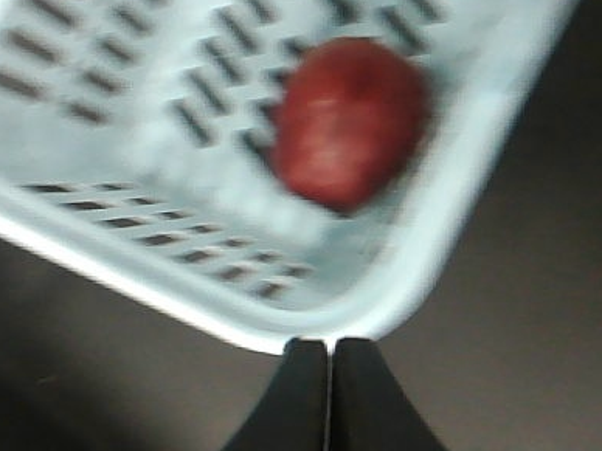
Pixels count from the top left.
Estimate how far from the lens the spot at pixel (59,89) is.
327mm
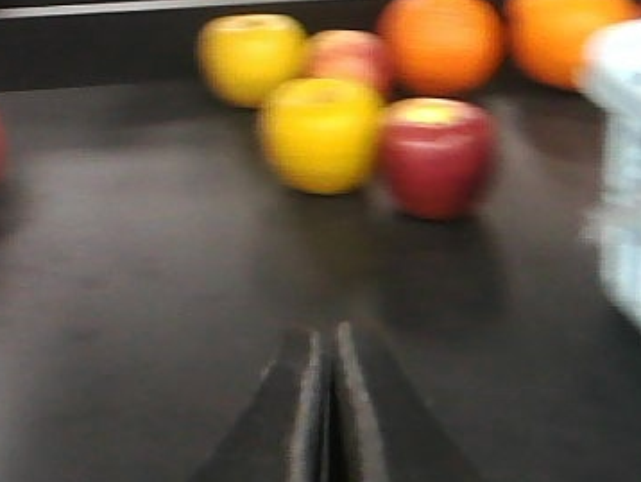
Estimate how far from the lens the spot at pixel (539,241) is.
567mm
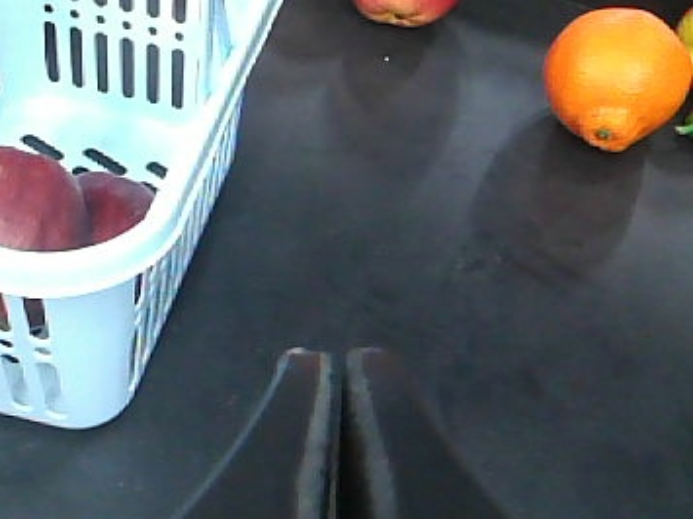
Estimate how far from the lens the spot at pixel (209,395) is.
495mm
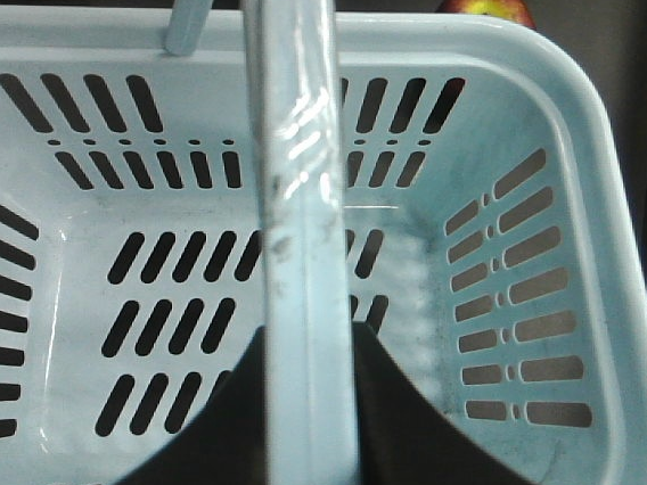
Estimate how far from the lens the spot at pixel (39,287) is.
323mm
